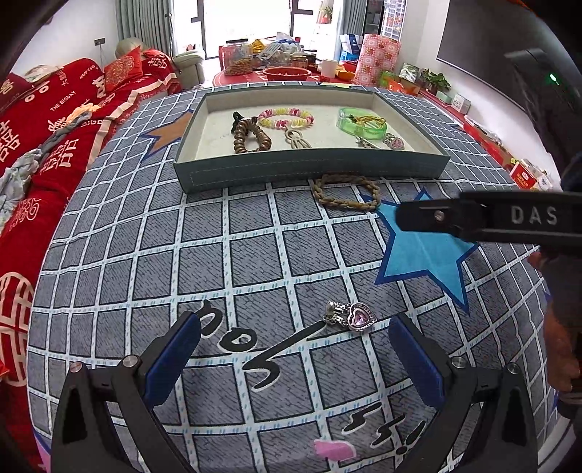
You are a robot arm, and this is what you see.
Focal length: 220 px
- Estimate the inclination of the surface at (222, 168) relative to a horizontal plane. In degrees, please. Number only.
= 88
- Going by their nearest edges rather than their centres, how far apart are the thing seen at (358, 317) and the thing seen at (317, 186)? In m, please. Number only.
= 0.081
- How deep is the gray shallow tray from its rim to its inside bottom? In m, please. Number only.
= 0.030
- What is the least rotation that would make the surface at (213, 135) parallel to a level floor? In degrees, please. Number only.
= 3
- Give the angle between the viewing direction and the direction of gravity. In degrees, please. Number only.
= 36
